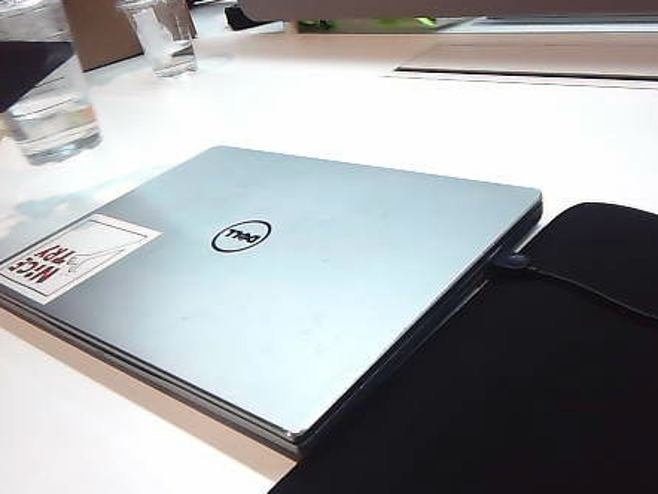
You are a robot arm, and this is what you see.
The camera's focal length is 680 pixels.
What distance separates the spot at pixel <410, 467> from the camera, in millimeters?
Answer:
Close to 264 millimeters.
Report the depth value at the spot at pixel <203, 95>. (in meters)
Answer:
I'd say 0.85 meters.
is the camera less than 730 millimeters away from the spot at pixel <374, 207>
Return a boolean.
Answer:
true
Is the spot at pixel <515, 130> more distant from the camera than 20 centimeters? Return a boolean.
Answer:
true
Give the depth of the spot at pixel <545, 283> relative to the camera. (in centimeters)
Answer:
About 35 centimeters from the camera.
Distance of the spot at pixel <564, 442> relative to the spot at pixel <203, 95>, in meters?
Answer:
Close to 0.69 meters.
